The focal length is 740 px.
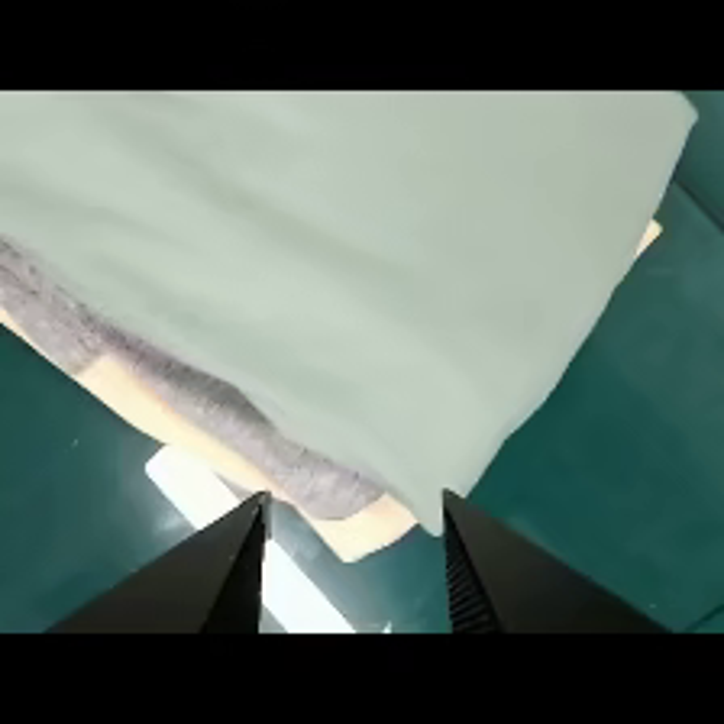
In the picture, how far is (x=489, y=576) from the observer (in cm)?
13.5

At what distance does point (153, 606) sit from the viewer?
110 millimetres

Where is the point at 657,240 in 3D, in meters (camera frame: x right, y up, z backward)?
(0.148, 0.070, -0.321)

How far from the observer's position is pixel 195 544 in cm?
13.4

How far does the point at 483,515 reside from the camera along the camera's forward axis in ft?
0.507

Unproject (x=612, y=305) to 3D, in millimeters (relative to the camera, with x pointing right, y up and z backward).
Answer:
(131, 43, -327)

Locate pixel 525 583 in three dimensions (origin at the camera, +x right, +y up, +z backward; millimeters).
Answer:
(35, -30, -124)

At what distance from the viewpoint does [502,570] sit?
5.21 inches

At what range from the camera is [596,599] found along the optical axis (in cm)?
11.7

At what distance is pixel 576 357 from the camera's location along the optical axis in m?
0.333

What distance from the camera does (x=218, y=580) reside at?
0.124m

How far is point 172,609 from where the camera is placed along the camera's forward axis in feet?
0.361
